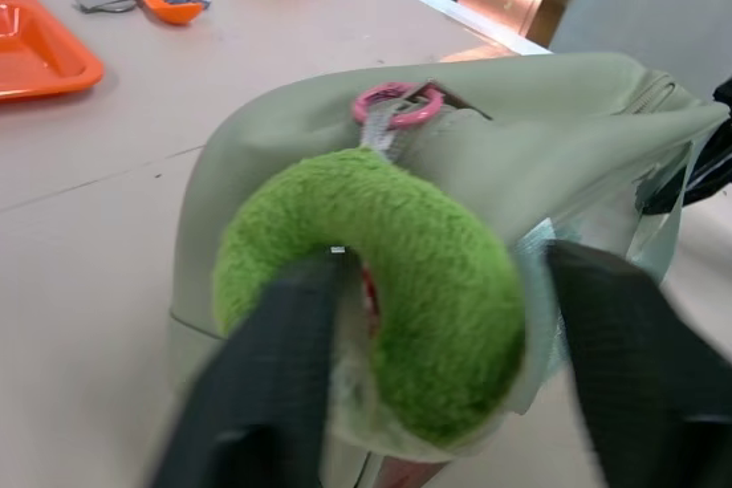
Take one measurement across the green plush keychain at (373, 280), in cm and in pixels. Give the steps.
True size ≈ 6.4 cm
Edge pixels: (239, 208), (520, 358)
Size in the image = √((520 - 239)² + (358 - 208)²) = 319 px
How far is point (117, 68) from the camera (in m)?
0.393
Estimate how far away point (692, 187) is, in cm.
27.8
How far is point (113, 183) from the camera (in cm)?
29.9
